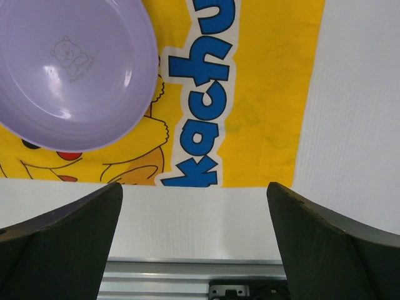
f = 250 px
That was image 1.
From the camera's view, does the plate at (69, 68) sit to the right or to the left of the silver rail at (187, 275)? Left.
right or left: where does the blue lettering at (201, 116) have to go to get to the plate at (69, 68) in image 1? Left.
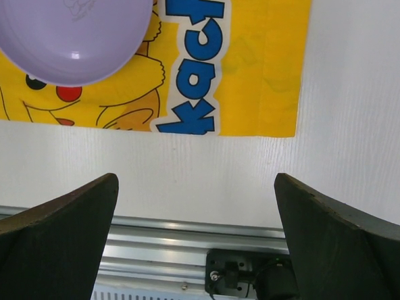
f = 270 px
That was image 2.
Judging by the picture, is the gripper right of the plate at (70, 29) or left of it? Right.
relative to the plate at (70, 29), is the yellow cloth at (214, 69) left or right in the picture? Right.
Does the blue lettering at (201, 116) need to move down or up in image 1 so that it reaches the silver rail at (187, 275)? Down.
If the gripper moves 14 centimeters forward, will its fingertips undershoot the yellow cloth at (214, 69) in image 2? Yes.
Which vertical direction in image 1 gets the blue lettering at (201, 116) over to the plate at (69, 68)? Up.
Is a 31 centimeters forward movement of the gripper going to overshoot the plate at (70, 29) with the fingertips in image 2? Yes.
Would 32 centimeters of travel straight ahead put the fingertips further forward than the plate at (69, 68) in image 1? Yes.
